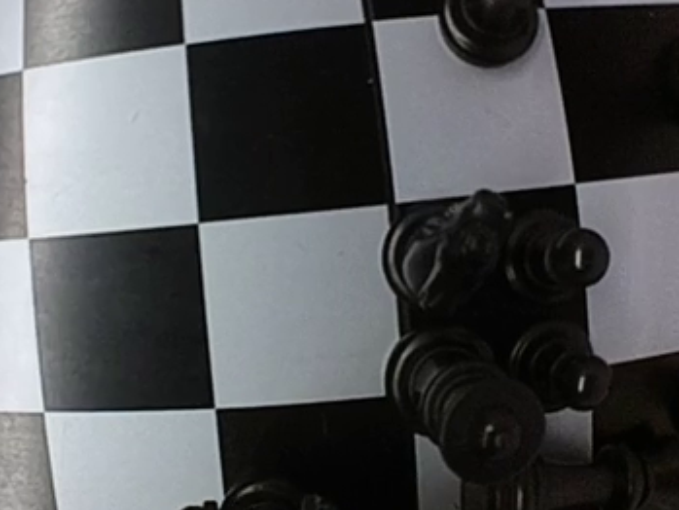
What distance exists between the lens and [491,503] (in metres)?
0.093

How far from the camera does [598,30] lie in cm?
11.0

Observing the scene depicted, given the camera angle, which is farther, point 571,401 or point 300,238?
point 300,238

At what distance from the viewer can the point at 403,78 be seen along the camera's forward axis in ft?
0.359

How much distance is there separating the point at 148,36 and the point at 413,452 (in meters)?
0.086

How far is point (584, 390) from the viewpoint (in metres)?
0.087

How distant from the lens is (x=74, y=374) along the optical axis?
4.28 inches

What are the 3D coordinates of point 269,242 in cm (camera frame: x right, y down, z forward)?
(-1.2, -0.2, 10.9)

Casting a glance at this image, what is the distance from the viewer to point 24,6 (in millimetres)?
109

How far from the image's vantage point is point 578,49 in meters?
0.110

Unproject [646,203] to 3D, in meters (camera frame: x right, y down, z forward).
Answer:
(0.055, -0.008, 0.110)

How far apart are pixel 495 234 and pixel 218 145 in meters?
0.051

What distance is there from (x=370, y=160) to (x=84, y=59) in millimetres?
54

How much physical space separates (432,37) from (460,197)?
2.8 centimetres

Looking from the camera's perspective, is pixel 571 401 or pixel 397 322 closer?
pixel 571 401

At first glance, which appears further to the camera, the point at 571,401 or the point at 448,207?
the point at 448,207

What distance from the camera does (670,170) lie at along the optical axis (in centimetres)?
11.0

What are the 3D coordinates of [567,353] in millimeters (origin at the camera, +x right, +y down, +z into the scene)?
(35, 15, 97)

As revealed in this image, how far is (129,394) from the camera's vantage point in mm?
109

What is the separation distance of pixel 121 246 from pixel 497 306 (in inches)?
2.52

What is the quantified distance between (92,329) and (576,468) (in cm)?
8.4
